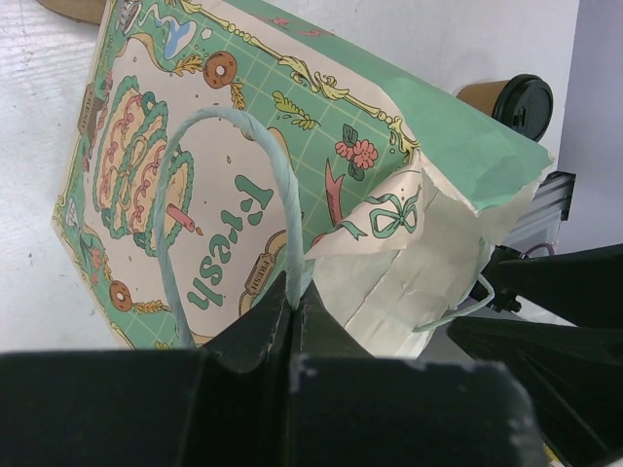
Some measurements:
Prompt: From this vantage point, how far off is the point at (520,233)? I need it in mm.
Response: 692

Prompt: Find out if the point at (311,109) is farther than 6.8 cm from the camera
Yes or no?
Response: Yes.

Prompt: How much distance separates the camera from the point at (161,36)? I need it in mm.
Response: 201

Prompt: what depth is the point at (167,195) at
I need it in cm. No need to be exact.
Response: 20

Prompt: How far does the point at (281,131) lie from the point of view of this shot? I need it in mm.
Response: 162

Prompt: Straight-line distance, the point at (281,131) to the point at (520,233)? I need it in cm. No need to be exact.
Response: 66

